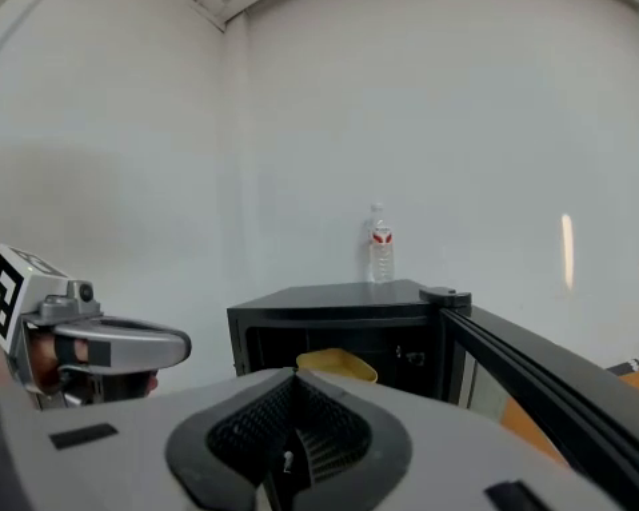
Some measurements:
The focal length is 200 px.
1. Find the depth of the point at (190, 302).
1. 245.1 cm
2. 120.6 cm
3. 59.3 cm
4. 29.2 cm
3
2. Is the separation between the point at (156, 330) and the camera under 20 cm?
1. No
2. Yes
2
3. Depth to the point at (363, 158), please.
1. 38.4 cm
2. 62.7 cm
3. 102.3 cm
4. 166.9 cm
2
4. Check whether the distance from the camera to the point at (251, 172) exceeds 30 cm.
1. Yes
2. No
1
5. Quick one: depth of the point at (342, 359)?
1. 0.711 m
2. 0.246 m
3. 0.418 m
3
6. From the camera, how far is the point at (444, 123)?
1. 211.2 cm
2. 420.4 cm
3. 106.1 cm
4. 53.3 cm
4
